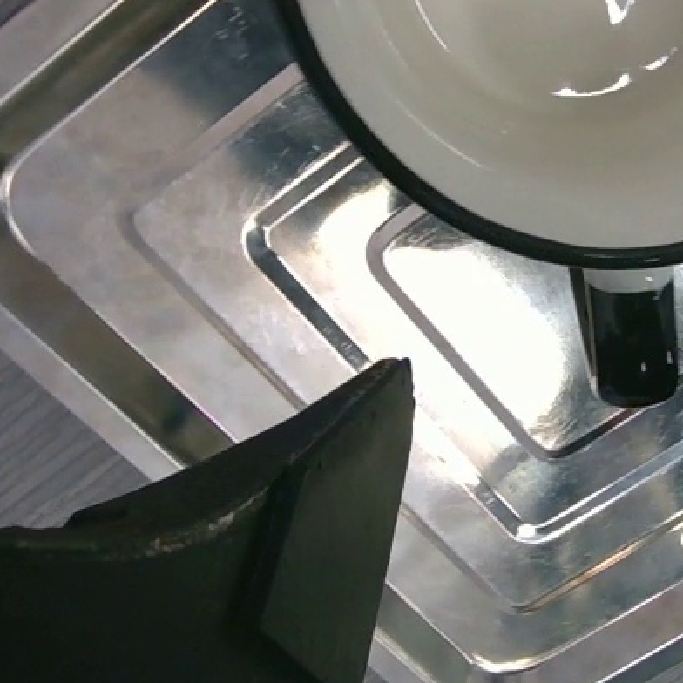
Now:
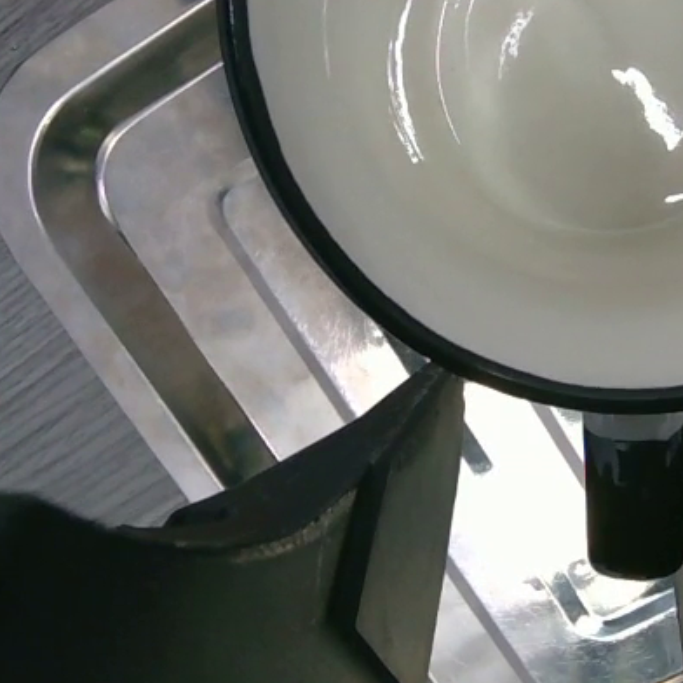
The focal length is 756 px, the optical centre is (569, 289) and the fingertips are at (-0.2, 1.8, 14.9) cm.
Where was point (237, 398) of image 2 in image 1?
[182, 389]
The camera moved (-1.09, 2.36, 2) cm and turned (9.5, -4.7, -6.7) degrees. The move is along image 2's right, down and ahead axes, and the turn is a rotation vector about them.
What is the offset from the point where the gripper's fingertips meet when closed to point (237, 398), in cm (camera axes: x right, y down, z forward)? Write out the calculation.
Match in image 1: (182, 389)
Lens distortion: small
Without the rotation = (182, 389) rotated by (-9.5, 4.7, 6.7) degrees = (231, 471)
Disparity in y = 471 - 398 = 73 px
Pixels from centre = 471 - 289 = 182 px
Depth = (focal length * move down - pixels from centre * move ahead) / disparity = (756 * 2.36 - 182 * 2) / 73 = (1784.16 - 364) / 73 = 1420.16 / 73 = 19.5 cm
Right of the camera = (x - centre x) * depth / focal length = (237 - 569) * 19.5 / 756 = -8.6 cm
Down from the camera = (y - centre y) * depth / focal length = (398 - 289) * 19.5 / 756 = 2.8 cm
From the fingertips = (right, down, depth) - fingertips = (-8.6, 2.8, 19.5) - (-0.2, 1.8, 14.9) = (-8.4, 1.0, 4.6) cm
Between the fingers? no
